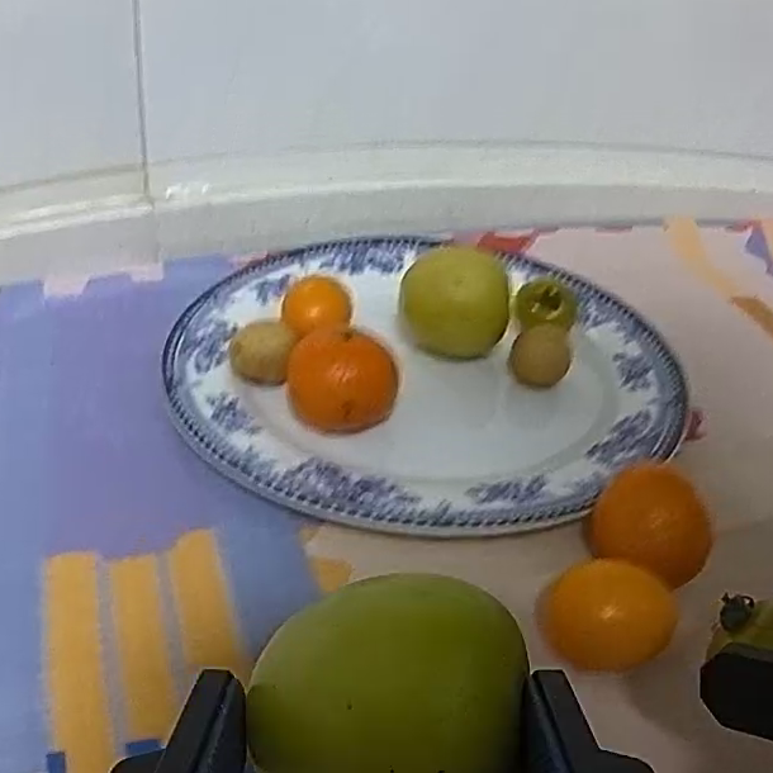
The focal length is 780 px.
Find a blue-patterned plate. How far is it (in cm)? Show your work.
Position in the image: (477, 450)
Endpoints: (166, 344), (683, 430)
Size in pixels = √((683 − 166)² + (430 − 344)²) = 524 px
Physical size ≈ 21.3 cm
Depth = focal length × physical size / size in pixels = 780 × 21.3 / 524 = 31.7 cm
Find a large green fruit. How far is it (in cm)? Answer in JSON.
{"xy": [385, 696], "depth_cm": 10.6}
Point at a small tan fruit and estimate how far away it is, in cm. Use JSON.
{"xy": [259, 354], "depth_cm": 30.0}
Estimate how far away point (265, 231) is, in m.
0.387
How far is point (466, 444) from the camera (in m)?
0.292
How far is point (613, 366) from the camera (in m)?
0.328
